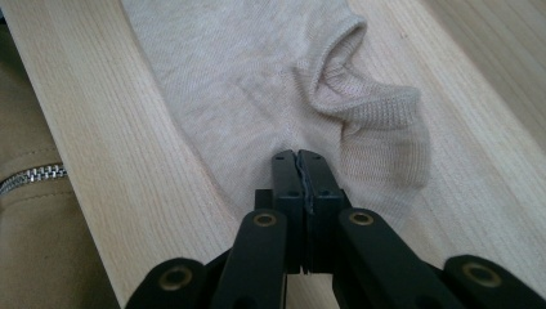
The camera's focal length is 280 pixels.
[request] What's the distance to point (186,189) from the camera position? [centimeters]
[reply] Estimated at 11.9 cm.
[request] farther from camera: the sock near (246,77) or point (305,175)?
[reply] The sock near (246,77), by depth.
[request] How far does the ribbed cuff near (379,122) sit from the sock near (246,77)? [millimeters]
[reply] Close to 56 mm.
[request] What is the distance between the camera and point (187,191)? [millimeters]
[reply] That's 119 mm.
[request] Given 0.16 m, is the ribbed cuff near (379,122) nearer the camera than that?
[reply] Yes
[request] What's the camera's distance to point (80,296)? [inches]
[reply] About 4.9 in.
